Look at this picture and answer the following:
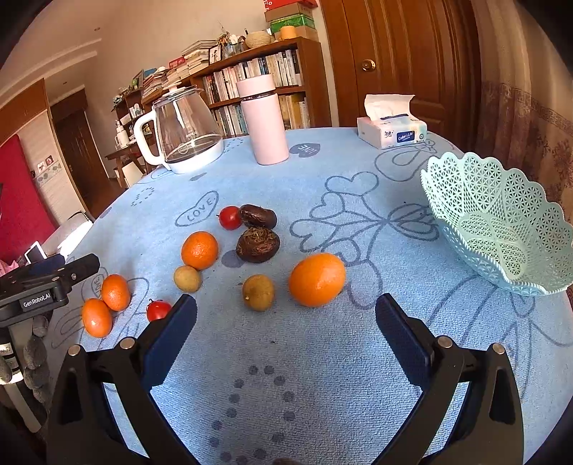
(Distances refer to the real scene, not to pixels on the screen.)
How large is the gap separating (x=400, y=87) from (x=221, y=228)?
1.155 meters

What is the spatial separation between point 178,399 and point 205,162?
451 mm

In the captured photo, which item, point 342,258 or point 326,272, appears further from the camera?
point 342,258

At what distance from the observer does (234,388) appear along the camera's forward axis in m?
0.121

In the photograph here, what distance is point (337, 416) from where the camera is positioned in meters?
0.098

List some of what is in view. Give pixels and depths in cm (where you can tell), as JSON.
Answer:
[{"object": "blue cloth", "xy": [322, 376], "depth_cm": 12.2}, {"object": "glass kettle", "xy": [186, 136]}, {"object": "tissue pack", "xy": [392, 131], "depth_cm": 34.6}, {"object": "mint basket", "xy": [501, 222]}]

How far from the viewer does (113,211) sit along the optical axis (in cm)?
36.3

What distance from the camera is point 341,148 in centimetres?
39.1

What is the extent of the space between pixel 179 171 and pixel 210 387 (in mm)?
451

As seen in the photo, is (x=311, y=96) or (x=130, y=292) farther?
(x=311, y=96)

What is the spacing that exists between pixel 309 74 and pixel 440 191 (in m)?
0.988

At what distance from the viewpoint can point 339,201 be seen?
10.35 inches

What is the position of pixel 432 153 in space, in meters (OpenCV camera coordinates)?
(0.279, -0.153, 0.327)

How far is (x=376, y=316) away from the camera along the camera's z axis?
0.344ft

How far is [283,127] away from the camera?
1.189 feet

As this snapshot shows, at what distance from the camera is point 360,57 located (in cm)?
82.0

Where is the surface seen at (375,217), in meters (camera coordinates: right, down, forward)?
(0.100, -0.019, 0.229)

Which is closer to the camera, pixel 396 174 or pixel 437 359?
pixel 437 359
